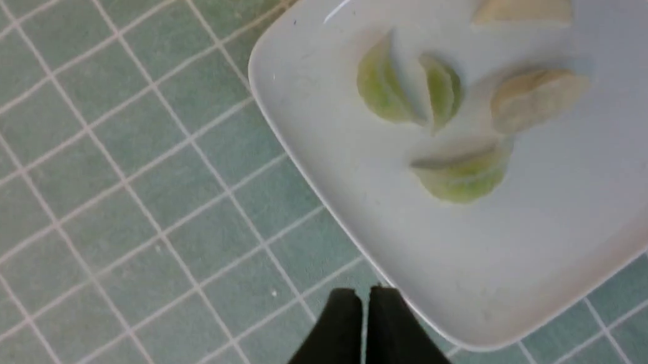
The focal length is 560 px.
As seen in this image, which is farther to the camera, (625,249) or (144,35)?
(144,35)

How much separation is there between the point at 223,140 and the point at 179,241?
2.62 inches

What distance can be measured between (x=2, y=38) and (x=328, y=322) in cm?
34.4

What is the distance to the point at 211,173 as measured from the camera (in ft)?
1.14

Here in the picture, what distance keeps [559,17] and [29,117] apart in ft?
1.06

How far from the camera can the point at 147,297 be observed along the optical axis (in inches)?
13.52

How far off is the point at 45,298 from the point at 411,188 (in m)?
0.23

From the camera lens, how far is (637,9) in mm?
332

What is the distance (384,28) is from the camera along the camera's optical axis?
340 mm

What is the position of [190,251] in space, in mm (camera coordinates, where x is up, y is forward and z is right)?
(-42, 344, -81)

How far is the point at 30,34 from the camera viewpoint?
1.167 feet

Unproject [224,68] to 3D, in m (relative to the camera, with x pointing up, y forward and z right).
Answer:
(0.070, 0.349, -0.061)

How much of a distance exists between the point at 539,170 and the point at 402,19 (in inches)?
4.85

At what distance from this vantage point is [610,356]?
1.083 ft

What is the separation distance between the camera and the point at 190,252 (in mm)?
344

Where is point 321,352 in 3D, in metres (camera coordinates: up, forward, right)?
(-0.027, 0.087, 0.000)

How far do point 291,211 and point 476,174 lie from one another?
0.11 meters

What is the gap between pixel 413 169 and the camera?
0.33 m

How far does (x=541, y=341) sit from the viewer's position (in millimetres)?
331
